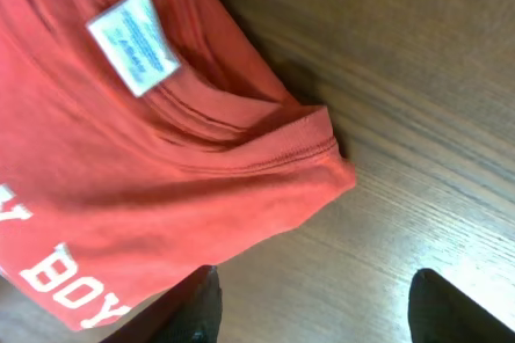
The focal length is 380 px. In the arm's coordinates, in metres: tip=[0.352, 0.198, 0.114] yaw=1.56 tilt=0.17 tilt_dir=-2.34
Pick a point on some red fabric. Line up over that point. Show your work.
Red fabric: at (159, 179)
Where the gripper would land: (340, 157)
Error right in the image ≈ -0.093 m
Error up in the image ≈ -0.014 m
Image right, in the arm's axes = (cos(yaw), sin(yaw)) = (cos(1.56), sin(1.56)) = (0.011, 1.000)
Image up, in the arm's axes = (-sin(yaw), cos(yaw)) = (-1.000, 0.011)
Move = error right × image right + error up × image up = -0.093 × (0.011, 1.000) + (-0.014) × (-1.000, 0.011) = (0.013, -0.093) m
Target = tip + move = (0.352, 0.198) + (0.013, -0.093) = (0.365, 0.105) m
Distance to move = √(0.013² + (-0.093)²) = 0.094 m
Lined up to begin with (within 0.02 m)? 0.094 ≥ 0.02, so no
